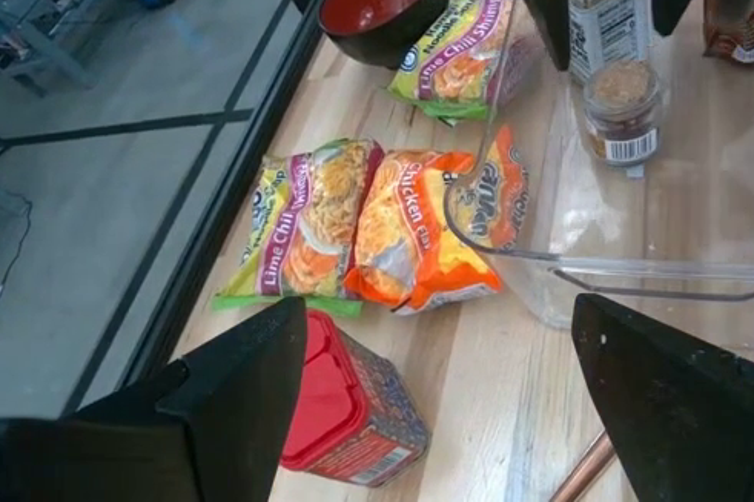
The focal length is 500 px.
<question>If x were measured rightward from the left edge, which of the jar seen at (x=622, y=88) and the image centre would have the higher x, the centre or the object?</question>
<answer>the object</answer>
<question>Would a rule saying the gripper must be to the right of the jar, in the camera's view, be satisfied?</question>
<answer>no</answer>
